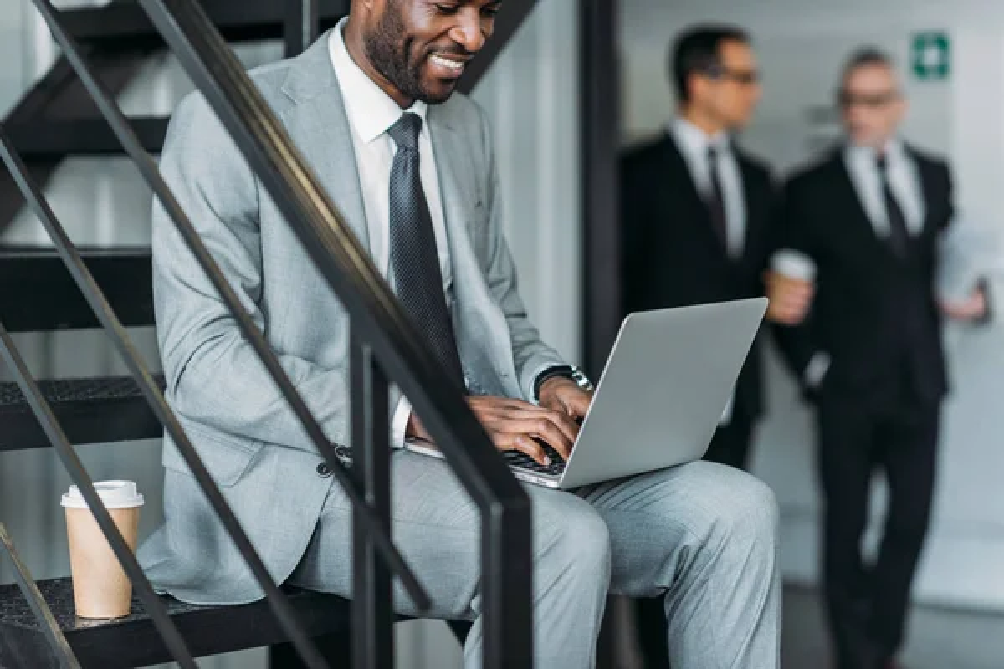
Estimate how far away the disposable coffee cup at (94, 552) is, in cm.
230.1
